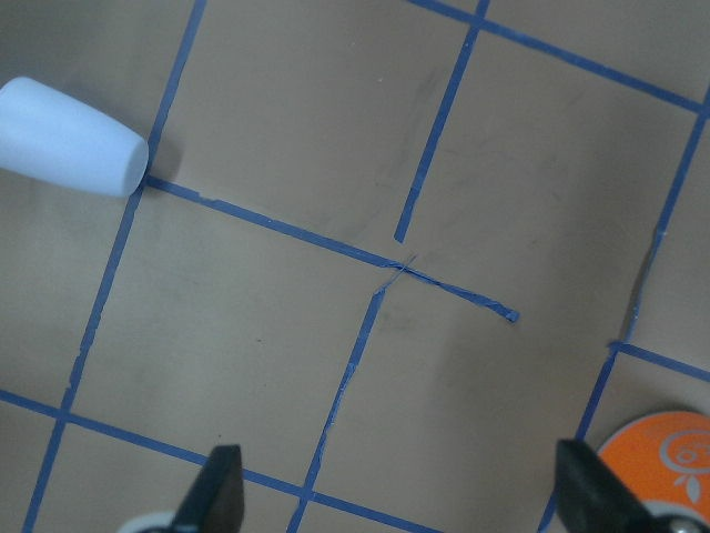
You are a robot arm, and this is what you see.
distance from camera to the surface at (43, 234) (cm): 47.5
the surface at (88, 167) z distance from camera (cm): 41.3
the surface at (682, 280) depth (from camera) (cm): 49.8
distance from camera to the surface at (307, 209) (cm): 48.1
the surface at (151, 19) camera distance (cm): 46.4
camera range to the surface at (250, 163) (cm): 47.7
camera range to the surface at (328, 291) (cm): 48.7
